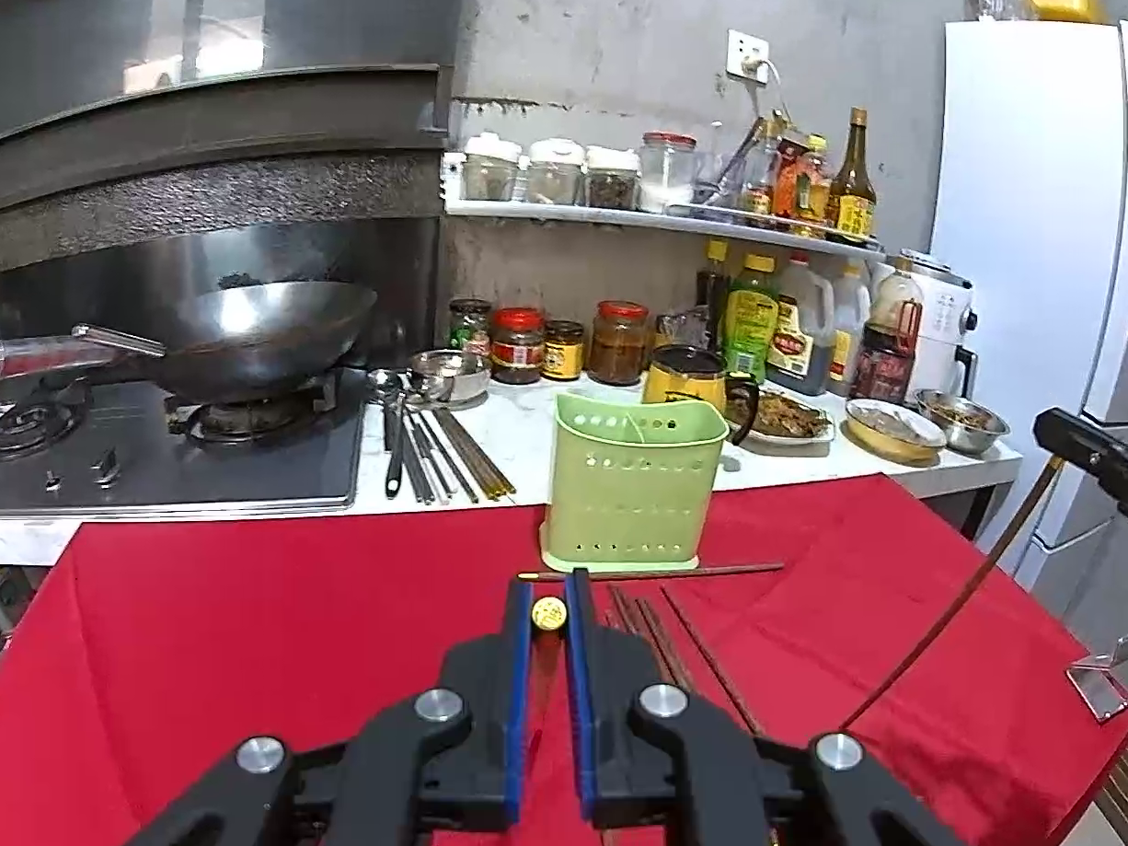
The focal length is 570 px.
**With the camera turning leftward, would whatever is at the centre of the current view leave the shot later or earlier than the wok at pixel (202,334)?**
Earlier

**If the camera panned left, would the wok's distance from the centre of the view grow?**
No

